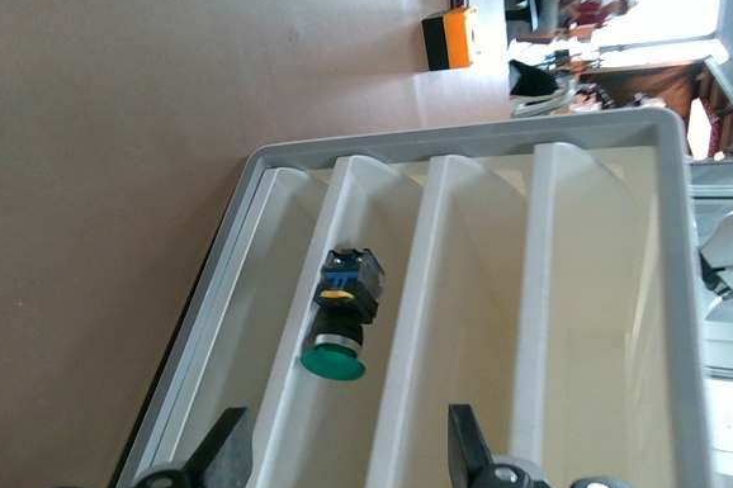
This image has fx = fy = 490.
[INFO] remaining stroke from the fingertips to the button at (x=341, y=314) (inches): 5.2
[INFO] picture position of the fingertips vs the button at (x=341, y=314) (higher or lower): lower
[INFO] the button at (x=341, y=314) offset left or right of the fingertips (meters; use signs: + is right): -0.014
